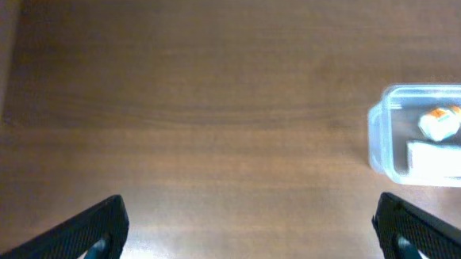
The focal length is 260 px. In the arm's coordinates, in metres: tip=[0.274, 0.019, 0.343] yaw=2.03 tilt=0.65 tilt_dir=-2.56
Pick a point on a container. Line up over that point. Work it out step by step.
Container: at (456, 95)
Going straight down, the gripper lands at: (272, 176)
Gap right in the image ≈ 0.274 m
Gap up in the image ≈ 0.121 m
Image right, in the arm's axes = (cos(yaw), sin(yaw)) = (cos(2.03), sin(2.03)) = (-0.443, 0.896)
Image up, in the arm's axes = (-sin(yaw), cos(yaw)) = (-0.896, -0.443)
Move = gap right × image right + gap up × image up = 0.274 × (-0.443, 0.896) + 0.121 × (-0.896, -0.443) = (-0.230, 0.192) m
Target = tip + move = (0.274, 0.019) + (-0.230, 0.192) = (0.044, 0.211) m
Distance to move = √((-0.230)² + 0.192²) = 0.300 m
Already lined up (within 0.02 m)? 0.300 ≥ 0.02, so no
